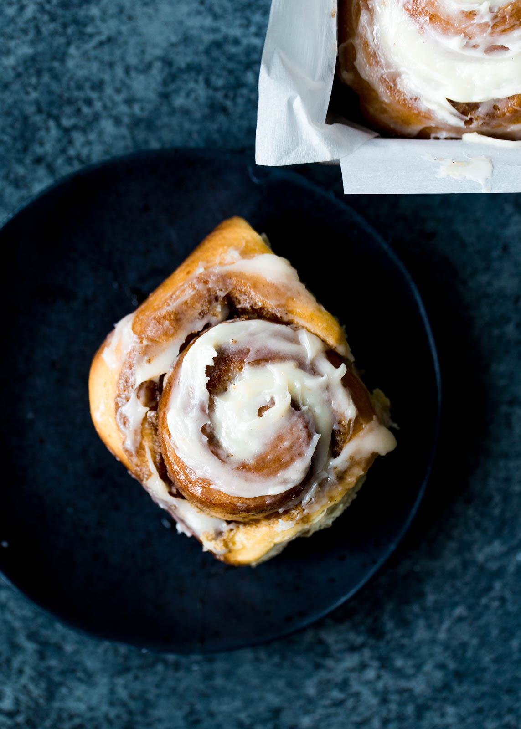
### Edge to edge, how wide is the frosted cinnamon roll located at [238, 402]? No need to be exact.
Approximately 9 centimeters.

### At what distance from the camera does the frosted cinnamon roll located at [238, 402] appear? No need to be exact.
The camera is 28 centimeters from the frosted cinnamon roll located at [238, 402].

